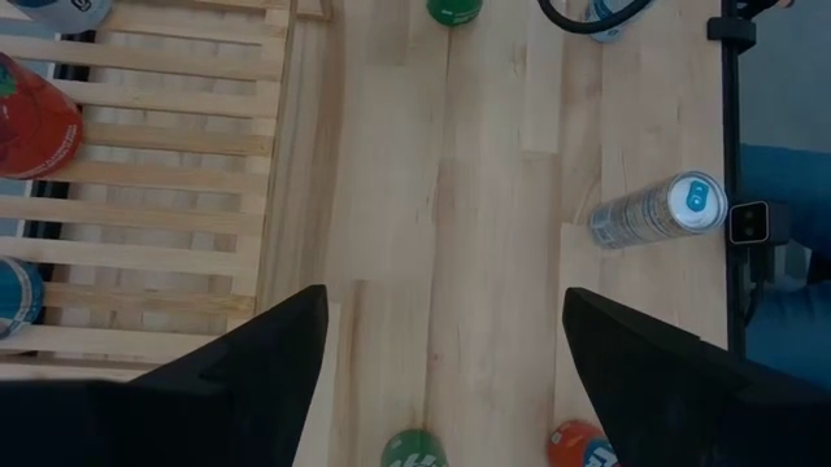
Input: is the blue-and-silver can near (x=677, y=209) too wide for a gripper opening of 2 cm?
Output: Yes.
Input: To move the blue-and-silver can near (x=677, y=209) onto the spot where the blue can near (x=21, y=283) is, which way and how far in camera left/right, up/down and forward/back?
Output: Left 44.1 cm, then down 5.0 cm, then back 9.2 cm.
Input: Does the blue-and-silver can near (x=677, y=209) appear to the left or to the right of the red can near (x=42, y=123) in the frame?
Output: Right.
